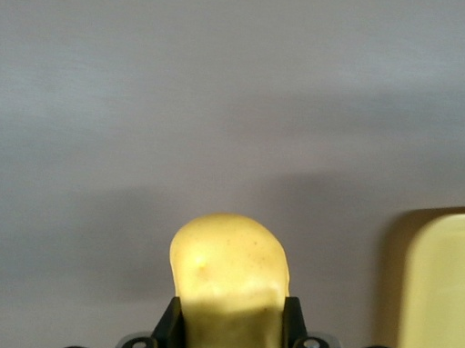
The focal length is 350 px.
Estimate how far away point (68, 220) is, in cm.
27.3
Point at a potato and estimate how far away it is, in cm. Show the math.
Pixel: (229, 263)
Edges: (184, 317), (282, 308)
Apparent size = sqrt((282 - 184)^2 + (317 - 308)^2) = 98 px
Physical size: about 4.1 cm
Depth = focal length * physical size / apparent size = 350 * 4.1 / 98 = 14.6 cm
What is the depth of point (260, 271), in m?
0.143
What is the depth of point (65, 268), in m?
0.282
